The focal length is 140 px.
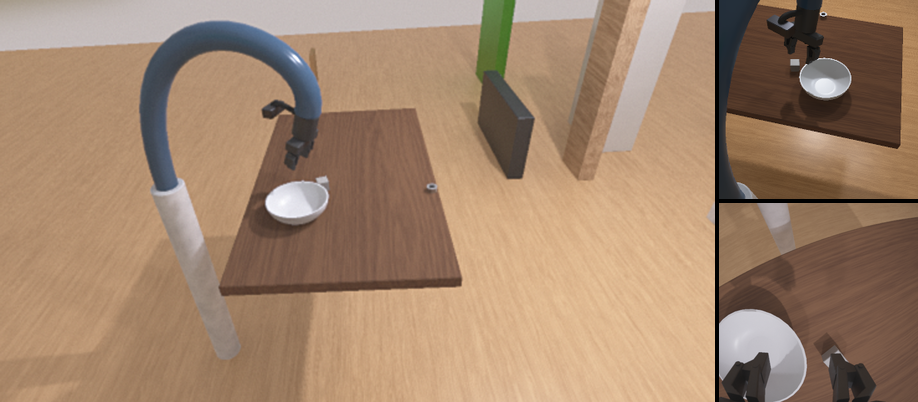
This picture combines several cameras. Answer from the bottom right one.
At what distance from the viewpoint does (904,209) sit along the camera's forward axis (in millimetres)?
1064

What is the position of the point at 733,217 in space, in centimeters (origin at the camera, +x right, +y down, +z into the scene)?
(-74.8, -77.7, 90.8)

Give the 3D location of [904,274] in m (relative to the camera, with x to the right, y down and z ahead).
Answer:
(0.178, -0.057, 0.242)

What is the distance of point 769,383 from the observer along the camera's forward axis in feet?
0.648

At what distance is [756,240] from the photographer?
0.921 m

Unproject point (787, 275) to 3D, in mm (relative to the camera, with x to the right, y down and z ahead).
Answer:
(-50, -45, 222)

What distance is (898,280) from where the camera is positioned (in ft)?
0.786

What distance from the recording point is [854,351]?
0.745ft

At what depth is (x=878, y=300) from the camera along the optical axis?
0.234 m

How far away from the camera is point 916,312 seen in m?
0.242

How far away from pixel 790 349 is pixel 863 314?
13.6 cm

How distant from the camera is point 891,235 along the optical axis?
0.798 ft

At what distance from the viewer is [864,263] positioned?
234 mm
